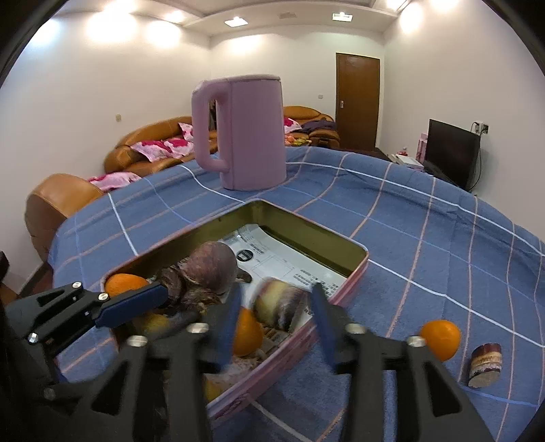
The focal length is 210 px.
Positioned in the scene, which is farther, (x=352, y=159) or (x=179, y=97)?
(x=179, y=97)

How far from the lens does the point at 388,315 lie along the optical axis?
0.158 meters

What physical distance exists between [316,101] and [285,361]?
4.380m

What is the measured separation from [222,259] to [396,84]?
3866 mm

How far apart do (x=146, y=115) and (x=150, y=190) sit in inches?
116.78

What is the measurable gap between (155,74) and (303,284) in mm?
3630

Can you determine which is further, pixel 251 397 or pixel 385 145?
pixel 385 145

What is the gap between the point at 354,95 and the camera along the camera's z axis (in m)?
3.237

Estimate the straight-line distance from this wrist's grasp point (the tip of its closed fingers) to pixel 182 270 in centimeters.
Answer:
9.2

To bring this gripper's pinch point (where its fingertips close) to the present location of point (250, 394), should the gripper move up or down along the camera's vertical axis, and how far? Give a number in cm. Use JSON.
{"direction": "down", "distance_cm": 6.1}

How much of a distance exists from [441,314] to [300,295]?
163 millimetres

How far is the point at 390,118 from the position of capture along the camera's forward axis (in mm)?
2863

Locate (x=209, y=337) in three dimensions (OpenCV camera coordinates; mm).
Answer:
(-26, 42, 74)

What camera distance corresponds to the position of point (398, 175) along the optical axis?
0.306m

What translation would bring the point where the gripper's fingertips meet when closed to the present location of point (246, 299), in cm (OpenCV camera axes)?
(-2.7, 2.3, 5.4)

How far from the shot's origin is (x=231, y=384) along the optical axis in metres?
0.118

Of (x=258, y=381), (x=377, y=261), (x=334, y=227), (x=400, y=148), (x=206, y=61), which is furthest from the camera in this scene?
(x=206, y=61)

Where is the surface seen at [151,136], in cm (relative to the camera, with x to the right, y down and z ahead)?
(-159.2, -126.0, 214.8)

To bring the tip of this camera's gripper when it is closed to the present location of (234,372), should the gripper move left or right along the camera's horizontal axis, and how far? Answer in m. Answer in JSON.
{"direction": "left", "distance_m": 0.031}

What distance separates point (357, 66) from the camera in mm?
2853

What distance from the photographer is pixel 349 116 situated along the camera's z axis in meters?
3.520

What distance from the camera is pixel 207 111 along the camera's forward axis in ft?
0.902

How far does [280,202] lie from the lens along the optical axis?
33.4cm

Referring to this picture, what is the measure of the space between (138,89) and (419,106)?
372.8cm

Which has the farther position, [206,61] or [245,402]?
[206,61]

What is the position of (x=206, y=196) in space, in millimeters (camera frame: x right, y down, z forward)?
(-122, -67, 361)

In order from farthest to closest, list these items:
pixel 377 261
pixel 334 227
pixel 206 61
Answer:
pixel 206 61
pixel 334 227
pixel 377 261
